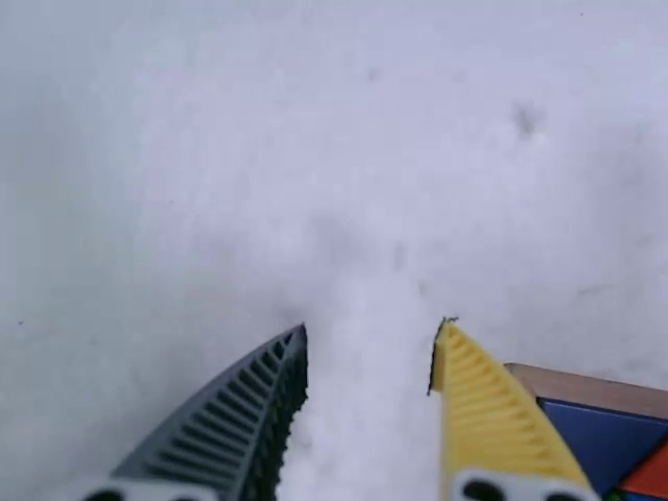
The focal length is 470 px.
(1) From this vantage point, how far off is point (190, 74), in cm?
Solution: 16.8cm
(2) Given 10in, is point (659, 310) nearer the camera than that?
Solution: yes
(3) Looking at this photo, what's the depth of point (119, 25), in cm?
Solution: 16.9cm
